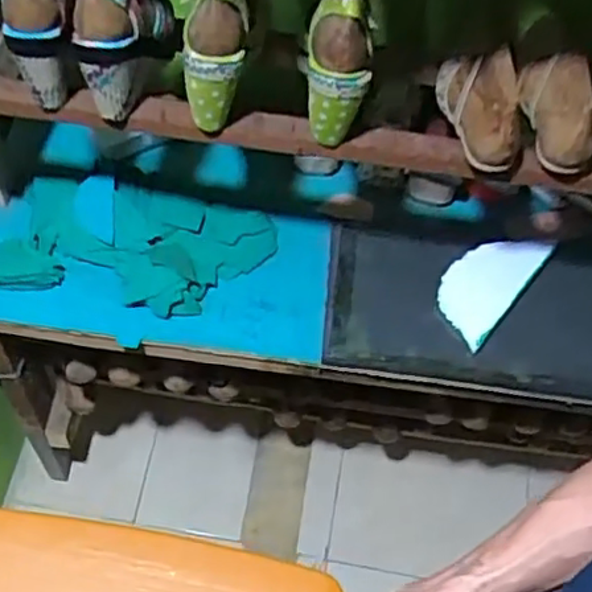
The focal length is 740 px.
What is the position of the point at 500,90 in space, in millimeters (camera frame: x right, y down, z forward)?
(208, -204, 826)

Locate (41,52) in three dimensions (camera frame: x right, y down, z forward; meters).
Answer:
(-0.257, -0.238, 0.787)

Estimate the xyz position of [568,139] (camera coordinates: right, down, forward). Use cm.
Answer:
(28.3, -15.6, 83.0)

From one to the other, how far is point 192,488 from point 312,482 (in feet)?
0.863

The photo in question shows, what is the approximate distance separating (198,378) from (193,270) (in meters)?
0.200

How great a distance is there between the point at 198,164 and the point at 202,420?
2.085ft

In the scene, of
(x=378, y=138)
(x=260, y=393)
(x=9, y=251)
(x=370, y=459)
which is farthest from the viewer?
(x=370, y=459)

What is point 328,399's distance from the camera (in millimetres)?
1217

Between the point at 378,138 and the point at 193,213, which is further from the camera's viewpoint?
the point at 193,213

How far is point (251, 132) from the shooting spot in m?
0.861

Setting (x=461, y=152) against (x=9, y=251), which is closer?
(x=461, y=152)

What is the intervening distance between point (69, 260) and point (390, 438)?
686mm

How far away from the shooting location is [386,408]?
4.002 feet

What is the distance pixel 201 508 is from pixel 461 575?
1.091m

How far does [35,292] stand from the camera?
1.013 metres

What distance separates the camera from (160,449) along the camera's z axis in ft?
5.105

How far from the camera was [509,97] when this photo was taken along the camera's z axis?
0.823 meters

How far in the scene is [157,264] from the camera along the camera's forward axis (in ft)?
3.302

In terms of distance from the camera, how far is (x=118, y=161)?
3.864 feet

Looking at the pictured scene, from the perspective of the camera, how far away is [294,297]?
106.9 centimetres

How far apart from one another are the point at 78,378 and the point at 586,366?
0.768 metres

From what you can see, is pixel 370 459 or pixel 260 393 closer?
pixel 260 393

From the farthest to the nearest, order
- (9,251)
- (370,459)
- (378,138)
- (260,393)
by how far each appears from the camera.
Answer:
(370,459)
(260,393)
(9,251)
(378,138)
